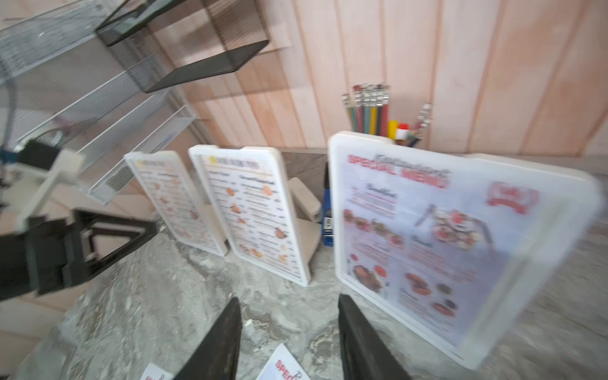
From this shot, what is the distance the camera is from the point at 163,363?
1.160ft

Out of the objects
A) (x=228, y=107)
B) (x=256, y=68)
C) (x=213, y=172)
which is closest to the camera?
(x=213, y=172)

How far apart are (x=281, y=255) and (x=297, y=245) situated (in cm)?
4.8

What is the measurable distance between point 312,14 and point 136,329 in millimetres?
647

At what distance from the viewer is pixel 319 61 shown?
427mm

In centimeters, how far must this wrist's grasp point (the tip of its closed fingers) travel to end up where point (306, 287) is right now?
27.1

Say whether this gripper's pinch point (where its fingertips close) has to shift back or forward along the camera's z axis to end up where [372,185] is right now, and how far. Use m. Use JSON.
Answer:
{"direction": "forward", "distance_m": 0.114}

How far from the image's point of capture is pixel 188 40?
52.7 centimetres

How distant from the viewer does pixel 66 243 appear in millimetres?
196

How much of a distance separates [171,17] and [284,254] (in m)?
0.57

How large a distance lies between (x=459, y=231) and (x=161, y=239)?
62.6cm

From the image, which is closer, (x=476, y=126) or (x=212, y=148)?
(x=212, y=148)

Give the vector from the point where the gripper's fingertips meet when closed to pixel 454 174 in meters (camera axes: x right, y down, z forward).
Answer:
(0.123, -0.060, 0.064)

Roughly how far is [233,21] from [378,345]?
1.798 ft

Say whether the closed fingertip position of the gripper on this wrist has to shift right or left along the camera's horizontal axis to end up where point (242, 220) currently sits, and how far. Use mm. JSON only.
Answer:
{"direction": "left", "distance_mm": 80}

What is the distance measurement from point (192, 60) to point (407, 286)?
66.4cm

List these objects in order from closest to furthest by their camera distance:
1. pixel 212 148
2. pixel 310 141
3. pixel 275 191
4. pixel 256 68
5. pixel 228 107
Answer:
pixel 275 191
pixel 212 148
pixel 256 68
pixel 310 141
pixel 228 107

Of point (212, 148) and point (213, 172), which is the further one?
point (213, 172)

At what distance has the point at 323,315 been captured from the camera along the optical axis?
311 millimetres

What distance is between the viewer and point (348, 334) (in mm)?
79

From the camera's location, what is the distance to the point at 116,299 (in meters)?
0.49

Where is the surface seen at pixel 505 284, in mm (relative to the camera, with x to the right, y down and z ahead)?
(169, 72, 167)

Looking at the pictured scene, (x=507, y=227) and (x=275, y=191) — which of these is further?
(x=275, y=191)

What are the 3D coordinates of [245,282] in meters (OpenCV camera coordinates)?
(-0.086, 0.164, 0.391)

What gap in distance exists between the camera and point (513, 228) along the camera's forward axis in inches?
5.79

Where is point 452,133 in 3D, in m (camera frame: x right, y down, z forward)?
(0.301, -0.095, 0.396)

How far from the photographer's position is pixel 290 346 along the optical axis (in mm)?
302
